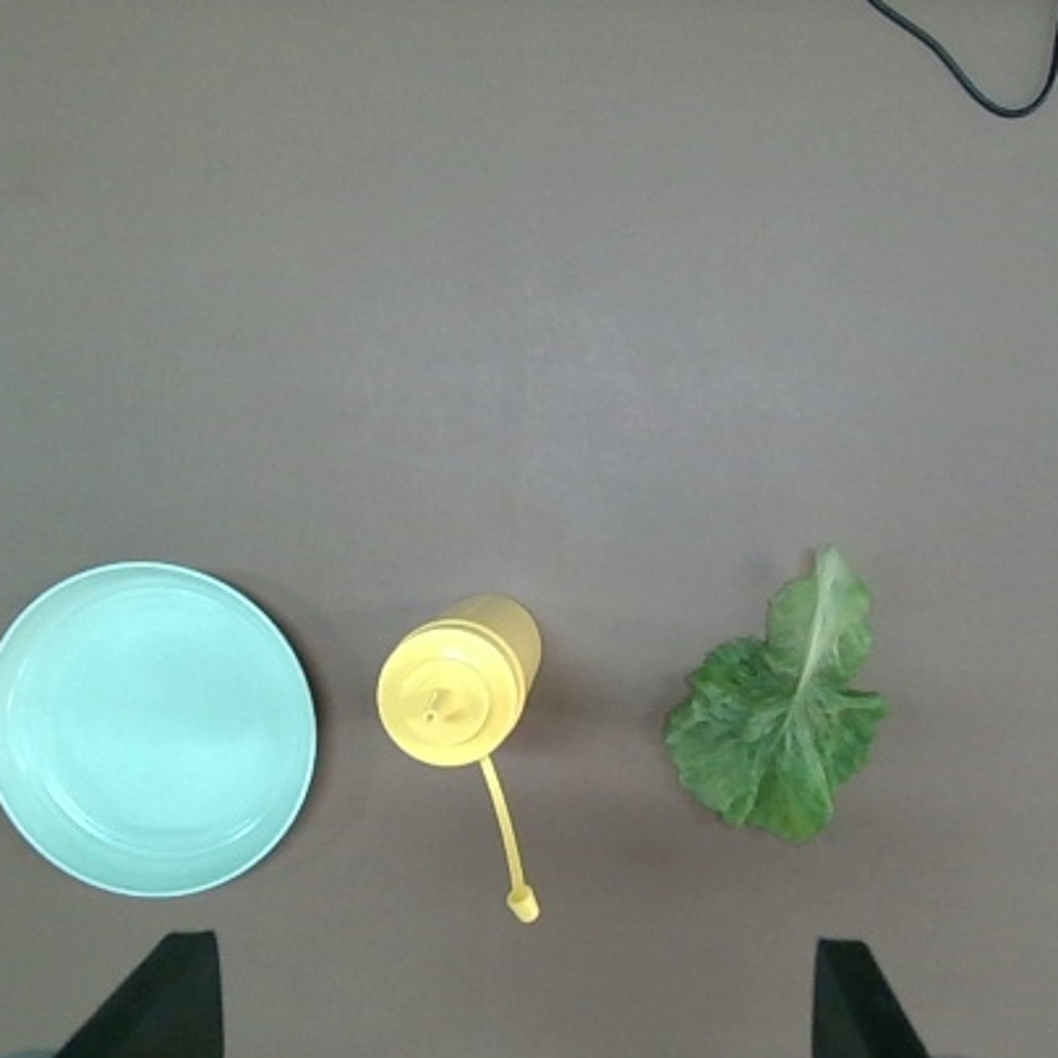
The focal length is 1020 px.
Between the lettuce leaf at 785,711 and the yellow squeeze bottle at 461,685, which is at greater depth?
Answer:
The farther one is the lettuce leaf.
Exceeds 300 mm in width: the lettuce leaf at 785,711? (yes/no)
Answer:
no
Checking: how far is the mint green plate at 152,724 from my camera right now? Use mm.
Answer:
It's 602 mm away.
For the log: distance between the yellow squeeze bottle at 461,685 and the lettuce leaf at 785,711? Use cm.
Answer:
Straight line: 22.6 cm.
